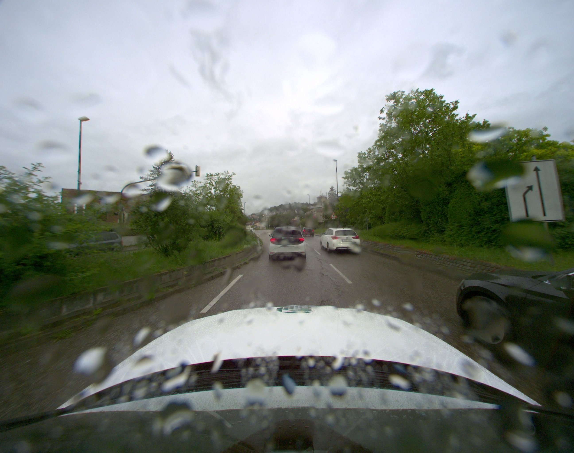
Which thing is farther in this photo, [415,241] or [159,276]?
[415,241]

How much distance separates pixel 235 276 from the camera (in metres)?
6.66

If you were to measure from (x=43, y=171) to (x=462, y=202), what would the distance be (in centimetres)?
1267

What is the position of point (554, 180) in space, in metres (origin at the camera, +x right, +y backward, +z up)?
(8.25, -6.71, 1.38)

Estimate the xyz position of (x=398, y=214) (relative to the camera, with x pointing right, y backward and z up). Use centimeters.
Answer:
(819, -1644, 85)

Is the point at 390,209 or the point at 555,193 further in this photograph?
the point at 390,209

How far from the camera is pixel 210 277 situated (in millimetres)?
6302

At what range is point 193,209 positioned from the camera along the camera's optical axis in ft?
25.4

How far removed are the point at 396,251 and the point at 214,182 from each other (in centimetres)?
4972

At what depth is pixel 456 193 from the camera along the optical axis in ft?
31.8

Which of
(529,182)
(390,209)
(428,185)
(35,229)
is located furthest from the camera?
(390,209)

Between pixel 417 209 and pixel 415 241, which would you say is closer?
pixel 415 241

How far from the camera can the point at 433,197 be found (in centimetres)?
1061

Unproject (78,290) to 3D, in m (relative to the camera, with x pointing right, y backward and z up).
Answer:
(-3.59, -3.63, -1.09)

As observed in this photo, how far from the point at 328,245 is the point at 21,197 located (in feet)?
37.1

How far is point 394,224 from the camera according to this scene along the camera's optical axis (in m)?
15.1

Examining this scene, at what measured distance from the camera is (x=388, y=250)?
11483 millimetres

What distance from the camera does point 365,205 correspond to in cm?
2008

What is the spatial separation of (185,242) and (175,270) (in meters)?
1.71

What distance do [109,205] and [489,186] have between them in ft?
39.7

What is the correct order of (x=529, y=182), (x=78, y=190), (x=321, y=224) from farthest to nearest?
(x=321, y=224) > (x=78, y=190) > (x=529, y=182)

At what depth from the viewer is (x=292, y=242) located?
932 cm

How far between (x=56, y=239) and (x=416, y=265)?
9.79 metres
